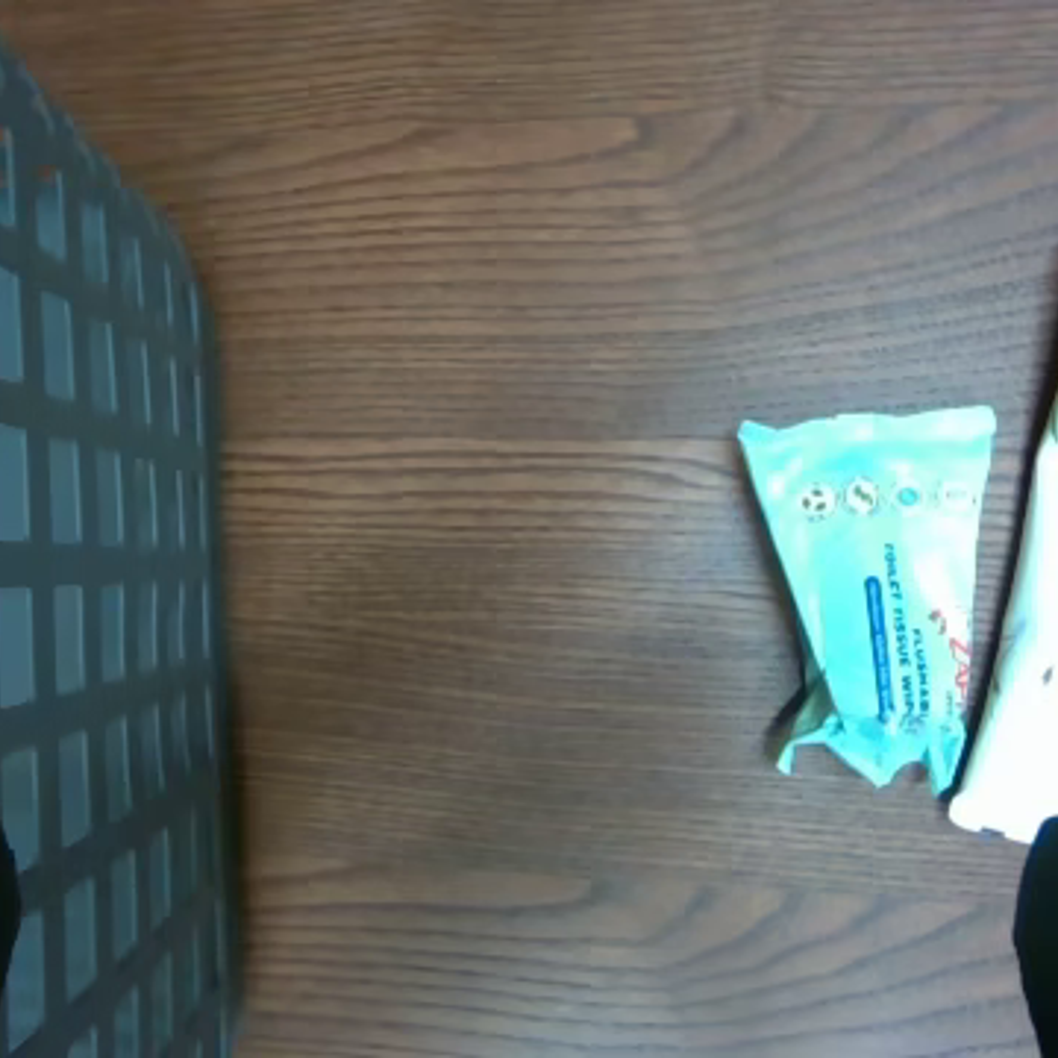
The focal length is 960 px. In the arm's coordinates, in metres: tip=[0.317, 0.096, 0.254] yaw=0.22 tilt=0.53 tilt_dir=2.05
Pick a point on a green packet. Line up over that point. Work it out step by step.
Green packet: pixel (865, 480)
Spot straight below the gripper: (602, 666)
Gap right in the picture: about 0.087 m
Gap up in the picture: about 0.066 m
Picture right, in the arm's axes = (cos(yaw), sin(yaw)) = (cos(0.22), sin(0.22)) = (0.976, 0.218)
Picture up, in the arm's axes = (-sin(yaw), cos(yaw)) = (-0.218, 0.976)
Move = gap right * picture right + gap up * picture up = 0.087 * (0.976, 0.218) + 0.066 * (-0.218, 0.976) = (0.071, 0.083) m
Target = tip + move = (0.317, 0.096) + (0.071, 0.083) = (0.388, 0.179) m
Distance to move = sqrt(0.071^2 + 0.083^2) = 0.109 m
Lined up before the move (within 0.02 m)? 0.109 >= 0.02, so no
